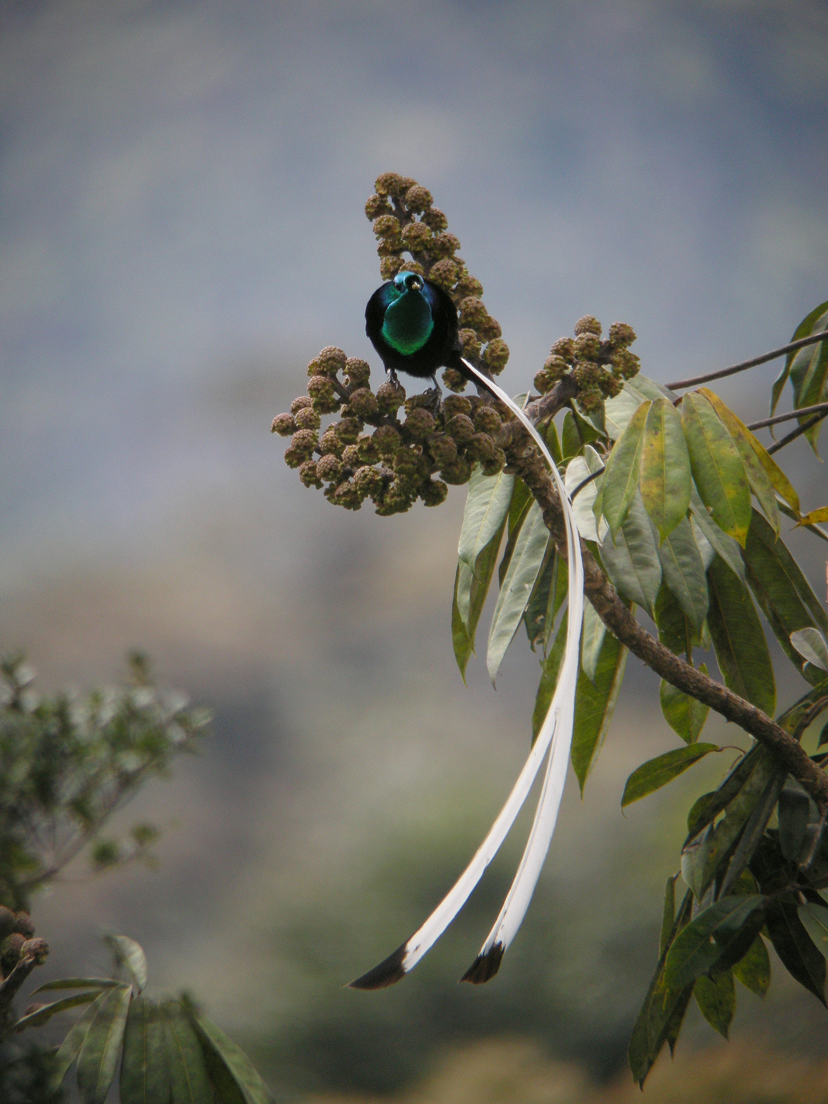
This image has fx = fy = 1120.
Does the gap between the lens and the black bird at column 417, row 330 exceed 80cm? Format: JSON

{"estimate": true}

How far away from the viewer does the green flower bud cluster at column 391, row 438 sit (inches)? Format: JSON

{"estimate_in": 50.8}

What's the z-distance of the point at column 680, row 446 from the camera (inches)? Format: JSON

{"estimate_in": 54.1}

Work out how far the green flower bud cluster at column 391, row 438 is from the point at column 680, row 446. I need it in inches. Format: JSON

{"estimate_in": 14.3}

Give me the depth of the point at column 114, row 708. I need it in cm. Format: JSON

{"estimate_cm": 138.6}

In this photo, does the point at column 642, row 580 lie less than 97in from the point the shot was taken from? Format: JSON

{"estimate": true}

